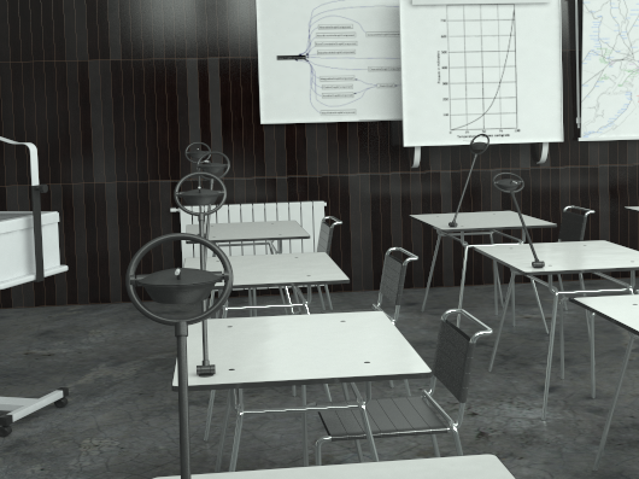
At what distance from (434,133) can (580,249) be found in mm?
2641

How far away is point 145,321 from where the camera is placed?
7126 millimetres

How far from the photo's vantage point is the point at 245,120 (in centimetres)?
774

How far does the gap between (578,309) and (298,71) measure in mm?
2584

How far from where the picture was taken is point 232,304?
25.1 feet

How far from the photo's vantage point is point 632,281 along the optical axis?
188 inches

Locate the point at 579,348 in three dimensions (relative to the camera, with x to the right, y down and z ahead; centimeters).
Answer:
(145, 60, 599)

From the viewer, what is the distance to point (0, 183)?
7615 millimetres

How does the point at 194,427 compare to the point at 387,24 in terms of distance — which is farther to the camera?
the point at 387,24

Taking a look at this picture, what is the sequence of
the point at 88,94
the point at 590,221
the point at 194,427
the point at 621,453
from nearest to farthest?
1. the point at 621,453
2. the point at 194,427
3. the point at 88,94
4. the point at 590,221

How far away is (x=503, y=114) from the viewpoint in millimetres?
7723

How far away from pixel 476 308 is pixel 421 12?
2140 mm

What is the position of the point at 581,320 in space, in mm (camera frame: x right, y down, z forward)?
(1646, 505, 6728)

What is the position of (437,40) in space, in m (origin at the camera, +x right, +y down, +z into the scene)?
(0.85, -1.43, 7.61)

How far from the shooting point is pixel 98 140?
25.1ft

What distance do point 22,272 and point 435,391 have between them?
2.01 meters

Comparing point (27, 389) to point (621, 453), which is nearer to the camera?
point (621, 453)

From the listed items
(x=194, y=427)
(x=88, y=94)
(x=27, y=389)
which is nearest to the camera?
(x=194, y=427)

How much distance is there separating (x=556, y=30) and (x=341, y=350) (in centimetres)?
513

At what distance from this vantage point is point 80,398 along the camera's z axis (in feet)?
17.3

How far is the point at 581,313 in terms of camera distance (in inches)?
274

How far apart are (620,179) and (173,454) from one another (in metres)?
4.89

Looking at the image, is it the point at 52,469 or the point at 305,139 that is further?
the point at 305,139
